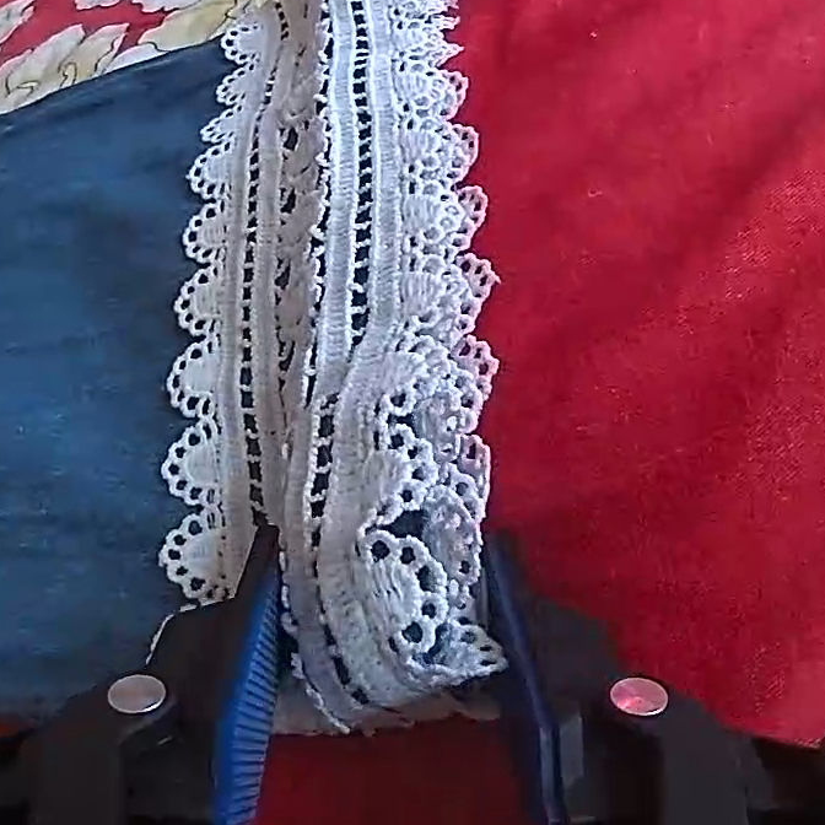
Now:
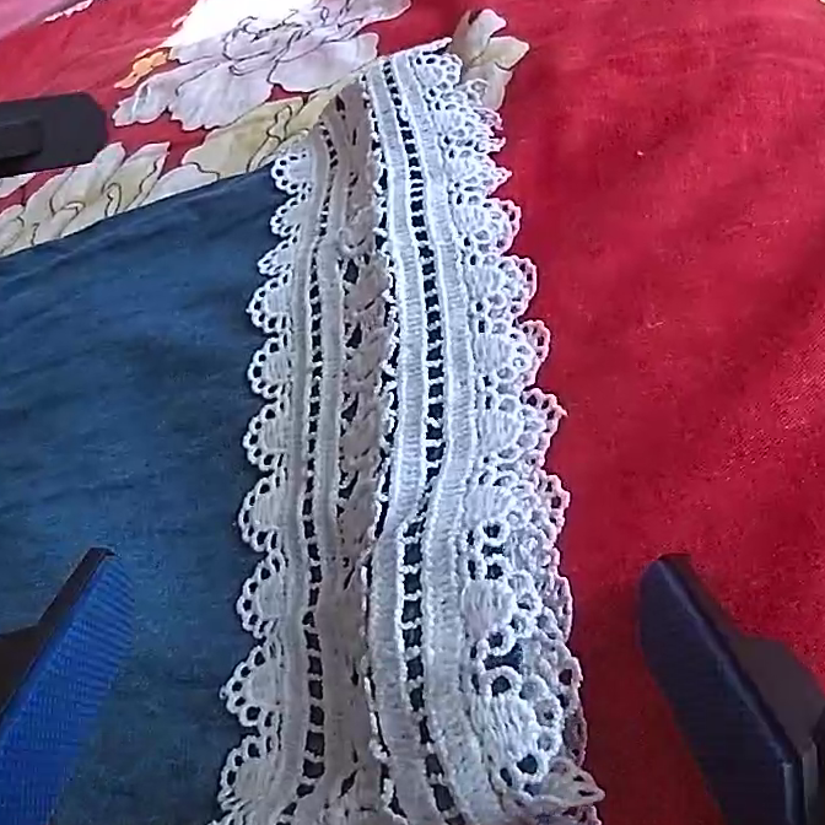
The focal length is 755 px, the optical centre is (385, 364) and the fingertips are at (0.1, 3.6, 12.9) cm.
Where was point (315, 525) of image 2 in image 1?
[255, 396]
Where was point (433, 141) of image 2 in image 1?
[383, 13]
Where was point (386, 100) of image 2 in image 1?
out of view
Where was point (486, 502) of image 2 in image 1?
[397, 370]
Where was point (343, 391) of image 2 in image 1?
[276, 256]
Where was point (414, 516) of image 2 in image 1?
[334, 387]
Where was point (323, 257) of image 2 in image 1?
[265, 124]
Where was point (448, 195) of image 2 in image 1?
[392, 63]
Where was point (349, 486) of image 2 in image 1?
[287, 358]
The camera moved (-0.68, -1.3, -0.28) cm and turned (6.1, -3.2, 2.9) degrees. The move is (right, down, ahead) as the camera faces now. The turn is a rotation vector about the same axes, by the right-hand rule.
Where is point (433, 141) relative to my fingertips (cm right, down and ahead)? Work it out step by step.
Same point in image 1: (383, 13)
Lens distortion: too large to triangulate
Depth by eye ≈ 18.8 cm
Right of the camera = (x - centre x) · depth / focal length = (433 - 385) · 18.8 / 755 = 1.2 cm
Down from the camera = (y - centre y) · depth / focal length = (141 - 364) · 18.8 / 755 = -5.6 cm
From the fingertips = (right, down, depth) - fingertips = (1.2, -5.6, 18.8) - (0.1, 3.6, 12.9) = (1.1, -9.2, 5.9) cm
Between the fingers? no
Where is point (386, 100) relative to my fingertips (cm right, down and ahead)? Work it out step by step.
Same point in image 1: out of view, so can't triangulate
Depth by eye ≈ 20.1 cm
Right of the camera ≈ 0.0 cm
Down from the camera ≈ -7.3 cm
From the fingertips = (right, down, depth) - fingertips = (0.0, -7.3, 20.1) - (0.1, 3.6, 12.9) = (-0.1, -10.9, 7.2) cm
Between the fingers? no
